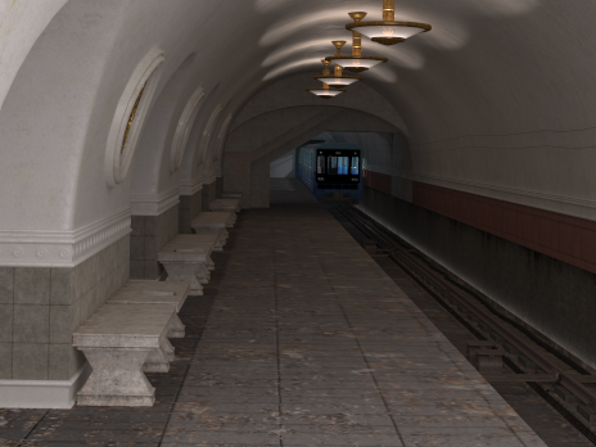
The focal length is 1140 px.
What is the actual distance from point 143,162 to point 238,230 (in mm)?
11272

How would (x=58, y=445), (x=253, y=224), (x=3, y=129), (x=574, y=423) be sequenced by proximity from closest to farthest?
(x=58, y=445), (x=3, y=129), (x=574, y=423), (x=253, y=224)

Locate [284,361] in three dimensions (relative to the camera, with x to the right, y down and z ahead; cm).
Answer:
(-12, 118, 987)

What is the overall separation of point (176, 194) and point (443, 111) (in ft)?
31.4

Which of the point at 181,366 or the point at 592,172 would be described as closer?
the point at 181,366

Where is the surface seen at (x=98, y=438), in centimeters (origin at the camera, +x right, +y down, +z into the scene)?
(-124, 133, 719)

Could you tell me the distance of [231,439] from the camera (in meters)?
7.23

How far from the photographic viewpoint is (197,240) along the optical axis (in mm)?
16014

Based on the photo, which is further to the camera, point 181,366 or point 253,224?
point 253,224

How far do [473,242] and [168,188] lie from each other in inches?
400

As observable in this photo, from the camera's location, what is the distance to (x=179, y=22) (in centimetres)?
969

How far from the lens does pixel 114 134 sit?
894cm

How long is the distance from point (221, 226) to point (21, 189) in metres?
12.2

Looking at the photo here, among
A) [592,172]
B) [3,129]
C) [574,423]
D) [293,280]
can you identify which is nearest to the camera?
[3,129]

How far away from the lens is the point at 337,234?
80.6 feet

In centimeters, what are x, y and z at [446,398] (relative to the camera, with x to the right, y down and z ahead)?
(110, 129, 854)

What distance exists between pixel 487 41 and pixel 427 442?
10.1 m

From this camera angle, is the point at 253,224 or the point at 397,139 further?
the point at 397,139

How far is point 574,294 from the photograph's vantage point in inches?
635

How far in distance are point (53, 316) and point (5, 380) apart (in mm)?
545

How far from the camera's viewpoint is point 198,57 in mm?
12920

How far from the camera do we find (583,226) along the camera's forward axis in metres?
15.3

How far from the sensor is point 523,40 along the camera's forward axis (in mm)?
14748
